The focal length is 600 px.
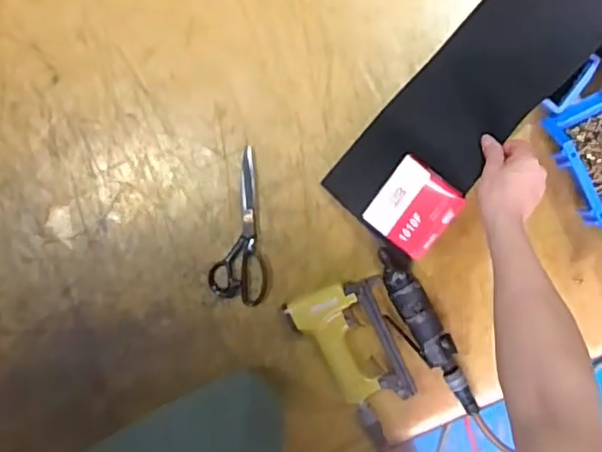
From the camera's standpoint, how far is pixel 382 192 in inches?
30.77

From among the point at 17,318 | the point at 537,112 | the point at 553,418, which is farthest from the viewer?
the point at 17,318

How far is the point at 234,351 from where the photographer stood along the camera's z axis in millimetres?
892

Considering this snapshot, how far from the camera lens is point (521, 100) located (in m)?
0.713

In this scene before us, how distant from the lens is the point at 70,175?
927 millimetres

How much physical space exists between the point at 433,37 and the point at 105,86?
467mm

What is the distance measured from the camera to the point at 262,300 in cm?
88.4

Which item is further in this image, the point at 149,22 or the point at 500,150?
the point at 149,22

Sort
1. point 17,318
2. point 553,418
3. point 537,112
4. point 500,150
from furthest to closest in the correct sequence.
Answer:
point 17,318 → point 537,112 → point 500,150 → point 553,418

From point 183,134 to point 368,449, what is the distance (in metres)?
0.523

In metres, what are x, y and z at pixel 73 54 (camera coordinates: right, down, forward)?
(-0.310, -0.239, 0.907)

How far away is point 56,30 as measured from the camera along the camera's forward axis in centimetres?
91.0

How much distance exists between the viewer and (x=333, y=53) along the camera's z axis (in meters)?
0.856

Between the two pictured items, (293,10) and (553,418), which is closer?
(553,418)

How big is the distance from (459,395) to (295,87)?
499 mm

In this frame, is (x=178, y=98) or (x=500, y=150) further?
(x=178, y=98)

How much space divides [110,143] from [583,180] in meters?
0.658

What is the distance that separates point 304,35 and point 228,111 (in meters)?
0.152

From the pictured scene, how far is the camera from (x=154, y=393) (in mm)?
941

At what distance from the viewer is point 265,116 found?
871 mm

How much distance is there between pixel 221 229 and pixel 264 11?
312 mm

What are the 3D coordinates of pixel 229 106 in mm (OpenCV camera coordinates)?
(-96, -168, 879)

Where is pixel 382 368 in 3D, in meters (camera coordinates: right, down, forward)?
(0.118, 0.203, 0.847)
